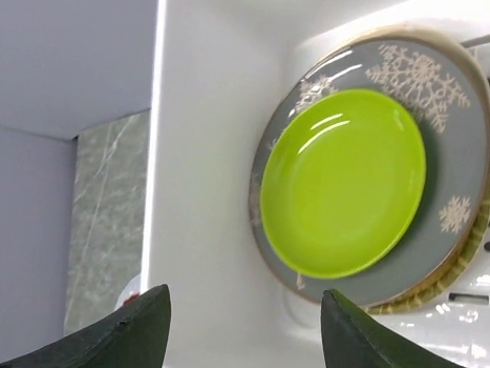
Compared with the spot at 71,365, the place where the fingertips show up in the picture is higher.
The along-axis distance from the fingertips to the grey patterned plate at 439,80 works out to 189 millimeters.
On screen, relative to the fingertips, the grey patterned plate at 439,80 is higher.
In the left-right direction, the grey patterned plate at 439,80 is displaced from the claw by 129 millimeters to the right.
